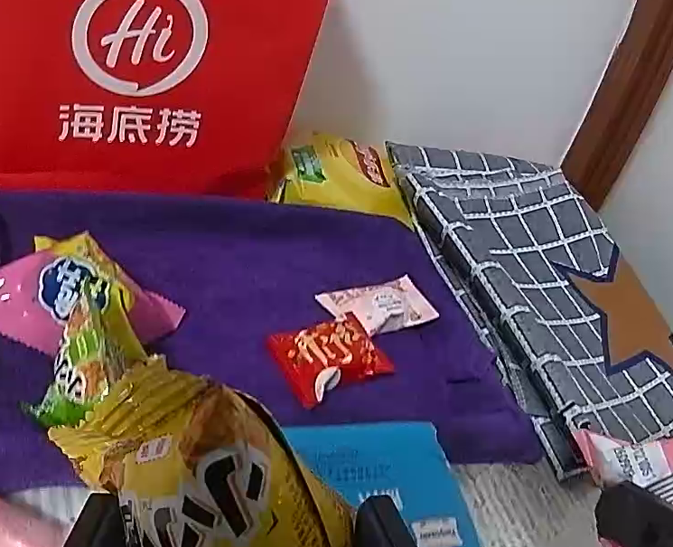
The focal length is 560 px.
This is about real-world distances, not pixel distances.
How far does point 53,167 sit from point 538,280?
415mm

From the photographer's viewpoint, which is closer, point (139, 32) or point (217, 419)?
point (217, 419)

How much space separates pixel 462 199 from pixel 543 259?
0.325 ft

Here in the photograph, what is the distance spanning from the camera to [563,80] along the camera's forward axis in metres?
0.622

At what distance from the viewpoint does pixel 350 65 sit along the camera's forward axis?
513 millimetres

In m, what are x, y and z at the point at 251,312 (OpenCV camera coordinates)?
(-0.056, 0.026, 0.367)

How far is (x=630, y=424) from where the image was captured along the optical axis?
38.5cm

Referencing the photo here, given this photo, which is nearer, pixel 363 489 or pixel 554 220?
pixel 363 489

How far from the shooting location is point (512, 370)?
39.1 centimetres

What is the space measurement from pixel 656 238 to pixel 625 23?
0.899ft

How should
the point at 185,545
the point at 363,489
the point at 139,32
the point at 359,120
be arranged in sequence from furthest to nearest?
1. the point at 359,120
2. the point at 139,32
3. the point at 363,489
4. the point at 185,545

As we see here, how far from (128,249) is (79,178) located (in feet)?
0.206

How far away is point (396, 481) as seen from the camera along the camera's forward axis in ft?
0.758

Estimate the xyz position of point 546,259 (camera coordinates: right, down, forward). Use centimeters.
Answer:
(20.8, -2.0, 52.5)

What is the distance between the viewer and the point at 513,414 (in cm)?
32.9

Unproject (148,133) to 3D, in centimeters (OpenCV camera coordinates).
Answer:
(-12.2, -9.8, 35.2)

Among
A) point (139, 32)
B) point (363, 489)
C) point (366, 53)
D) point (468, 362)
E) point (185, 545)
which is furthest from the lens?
point (366, 53)

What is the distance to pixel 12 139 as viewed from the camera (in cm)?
31.5

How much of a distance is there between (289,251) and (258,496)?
13.45 inches

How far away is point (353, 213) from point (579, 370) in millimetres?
219

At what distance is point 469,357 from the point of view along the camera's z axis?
0.361 meters

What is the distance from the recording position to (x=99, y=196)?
1.178 feet
